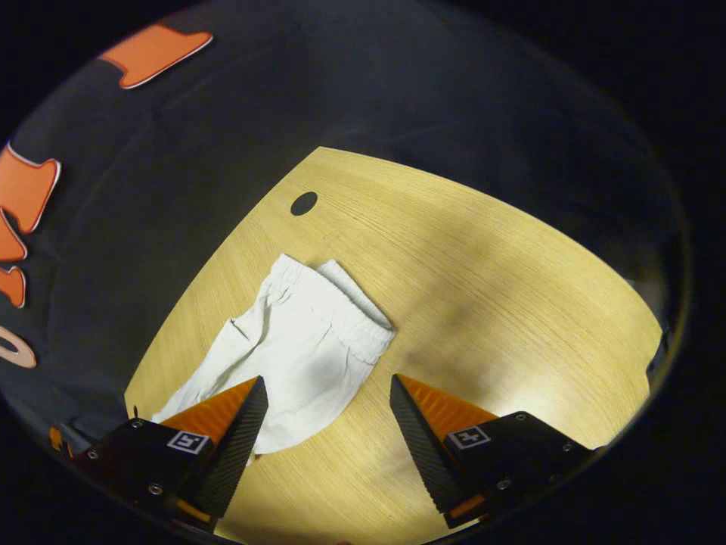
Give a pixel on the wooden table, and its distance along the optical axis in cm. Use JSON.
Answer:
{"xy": [479, 288], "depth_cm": 20.8}

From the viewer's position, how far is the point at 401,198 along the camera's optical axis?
0.306m

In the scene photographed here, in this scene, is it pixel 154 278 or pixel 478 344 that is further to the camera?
pixel 154 278

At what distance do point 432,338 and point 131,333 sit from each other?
0.674m

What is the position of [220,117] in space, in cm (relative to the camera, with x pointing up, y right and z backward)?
(31.5, -23.0, -28.4)

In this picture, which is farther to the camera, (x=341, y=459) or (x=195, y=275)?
(x=195, y=275)

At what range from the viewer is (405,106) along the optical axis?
426 mm

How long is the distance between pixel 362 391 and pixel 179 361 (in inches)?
15.14

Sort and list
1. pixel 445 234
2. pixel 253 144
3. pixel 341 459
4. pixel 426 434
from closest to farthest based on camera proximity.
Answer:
pixel 426 434 < pixel 341 459 < pixel 445 234 < pixel 253 144

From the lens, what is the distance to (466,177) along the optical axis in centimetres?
53.4

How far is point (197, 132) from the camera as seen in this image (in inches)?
10.77

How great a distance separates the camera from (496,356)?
170 mm

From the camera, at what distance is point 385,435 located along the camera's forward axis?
16.6 cm

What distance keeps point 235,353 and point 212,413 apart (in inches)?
8.88

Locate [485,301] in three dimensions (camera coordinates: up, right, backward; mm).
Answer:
(-29, 113, -199)

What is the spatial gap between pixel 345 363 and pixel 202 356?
0.276m

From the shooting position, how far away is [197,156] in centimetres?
30.6

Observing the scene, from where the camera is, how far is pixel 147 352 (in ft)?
1.402
